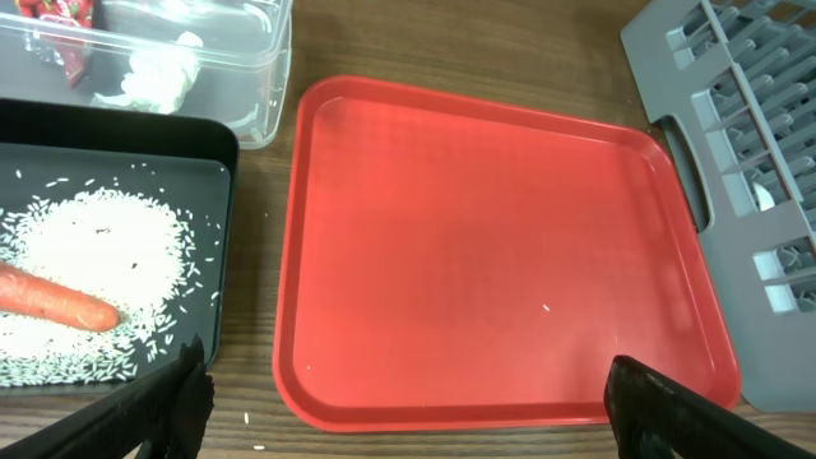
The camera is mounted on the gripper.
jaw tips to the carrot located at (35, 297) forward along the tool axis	13.1 cm.
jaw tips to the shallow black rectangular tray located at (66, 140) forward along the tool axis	22.5 cm.
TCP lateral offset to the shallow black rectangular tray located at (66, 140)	24.9 cm left.
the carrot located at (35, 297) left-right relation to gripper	Left.
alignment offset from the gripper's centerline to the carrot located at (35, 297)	22.3 cm left, 7.1 cm down.
